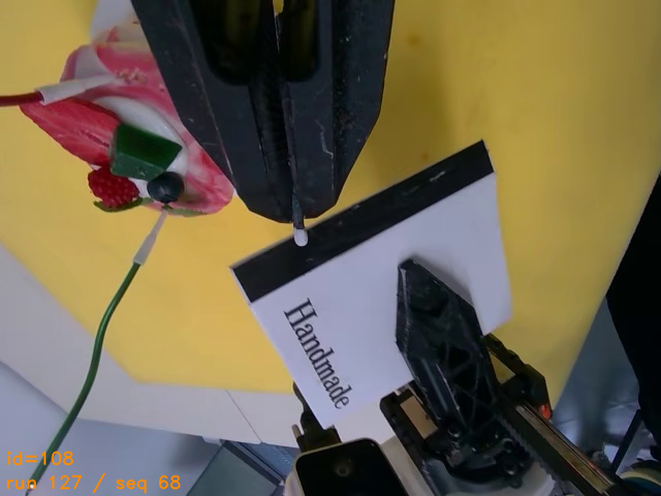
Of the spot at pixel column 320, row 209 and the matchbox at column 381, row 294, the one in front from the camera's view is the spot at pixel column 320, row 209.
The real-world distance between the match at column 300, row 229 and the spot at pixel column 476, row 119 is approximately 12.6 centimetres.
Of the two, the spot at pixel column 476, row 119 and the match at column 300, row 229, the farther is the spot at pixel column 476, row 119.
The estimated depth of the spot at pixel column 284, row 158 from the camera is 7.4 centimetres.
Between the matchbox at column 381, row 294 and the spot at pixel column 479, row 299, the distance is 3.7 centimetres.
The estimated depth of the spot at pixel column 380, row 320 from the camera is 12.3 centimetres.
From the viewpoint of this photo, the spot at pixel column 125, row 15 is 18.9 centimetres away.
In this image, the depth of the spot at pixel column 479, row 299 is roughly 13.2 centimetres.
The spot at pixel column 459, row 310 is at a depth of 12.2 centimetres.
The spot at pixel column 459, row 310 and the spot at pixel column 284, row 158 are 7.6 centimetres apart.
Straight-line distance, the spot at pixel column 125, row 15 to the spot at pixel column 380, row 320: 18.7 centimetres.
